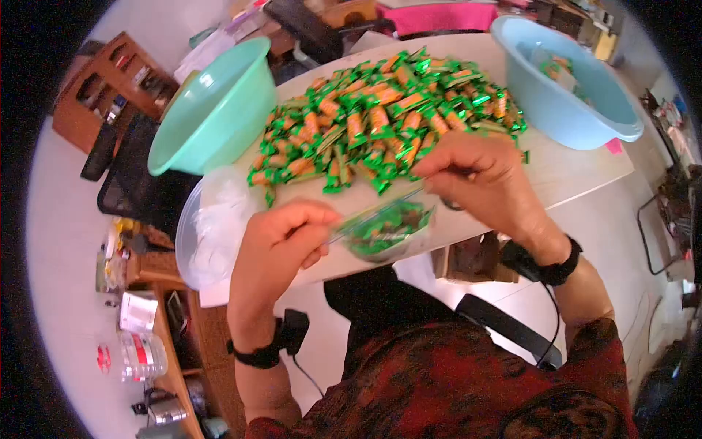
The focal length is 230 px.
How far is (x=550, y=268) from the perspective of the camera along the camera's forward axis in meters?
0.181

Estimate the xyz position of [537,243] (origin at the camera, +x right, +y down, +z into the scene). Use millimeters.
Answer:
(147, 9, 152)

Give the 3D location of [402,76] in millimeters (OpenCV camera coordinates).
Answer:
(61, -273, 319)

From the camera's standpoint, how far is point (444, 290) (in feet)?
3.306

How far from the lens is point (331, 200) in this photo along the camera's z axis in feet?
1.273

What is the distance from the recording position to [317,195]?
39.6cm

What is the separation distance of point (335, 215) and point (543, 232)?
0.622 feet

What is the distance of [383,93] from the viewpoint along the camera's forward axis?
0.313 meters

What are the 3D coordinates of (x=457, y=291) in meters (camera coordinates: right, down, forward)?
(0.428, 0.281, 0.988)

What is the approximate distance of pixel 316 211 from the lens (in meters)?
0.195

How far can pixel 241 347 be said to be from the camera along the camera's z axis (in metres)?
0.183

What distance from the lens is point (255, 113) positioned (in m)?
0.457

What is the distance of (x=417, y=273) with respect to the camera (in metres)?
1.039
